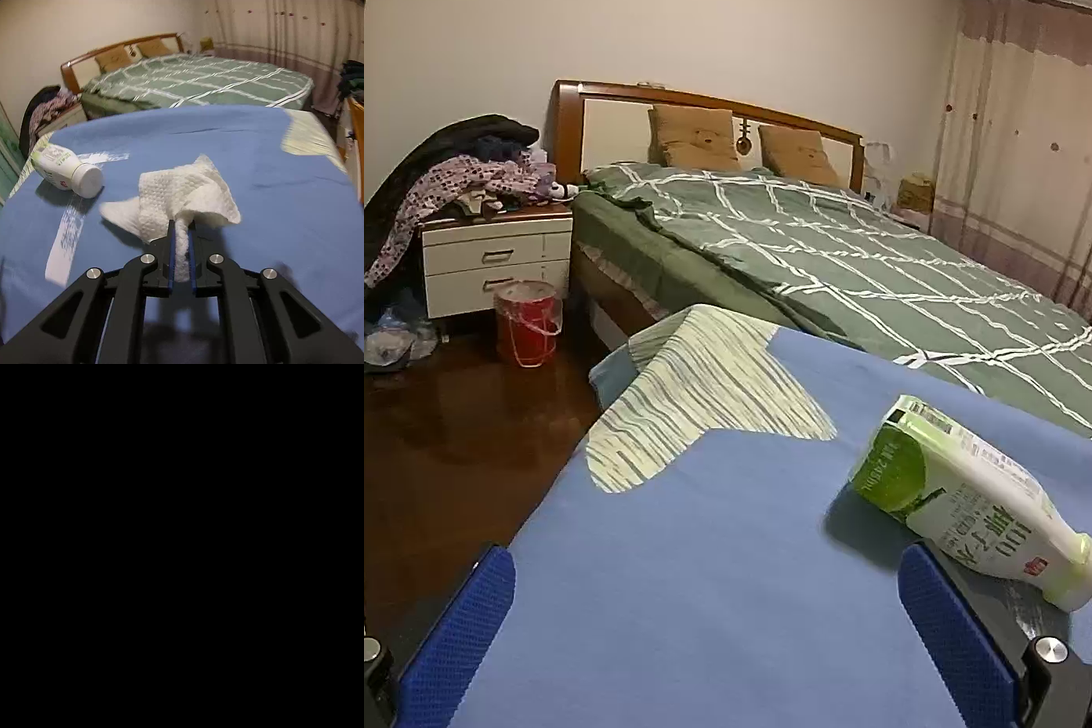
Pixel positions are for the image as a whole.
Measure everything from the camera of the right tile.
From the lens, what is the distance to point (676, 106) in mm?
2062

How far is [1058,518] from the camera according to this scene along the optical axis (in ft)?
0.631

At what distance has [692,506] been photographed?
221mm

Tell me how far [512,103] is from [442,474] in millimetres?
1580

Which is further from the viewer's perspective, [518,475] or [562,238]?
[562,238]

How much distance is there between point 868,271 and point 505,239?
1285 millimetres

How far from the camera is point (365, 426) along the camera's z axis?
1.246m

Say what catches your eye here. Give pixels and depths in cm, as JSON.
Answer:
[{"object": "white nightstand", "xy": [494, 270], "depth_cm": 166.0}, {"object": "red bucket", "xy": [526, 322], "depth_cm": 161.9}, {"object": "green bed", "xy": [863, 277], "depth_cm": 137.2}]

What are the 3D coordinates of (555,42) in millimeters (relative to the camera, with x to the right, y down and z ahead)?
(-727, -1454, 1704)

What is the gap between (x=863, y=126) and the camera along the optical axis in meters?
2.835

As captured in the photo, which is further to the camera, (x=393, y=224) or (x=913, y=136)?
(x=913, y=136)

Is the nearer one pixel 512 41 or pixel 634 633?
pixel 634 633

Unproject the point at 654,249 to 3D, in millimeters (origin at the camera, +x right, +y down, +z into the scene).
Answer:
(-215, -343, 1401)

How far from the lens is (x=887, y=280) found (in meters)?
1.416

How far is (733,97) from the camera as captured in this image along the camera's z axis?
230.1 cm

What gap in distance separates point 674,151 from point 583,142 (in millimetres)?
413

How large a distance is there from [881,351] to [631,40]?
1942mm

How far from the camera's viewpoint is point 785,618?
175 millimetres
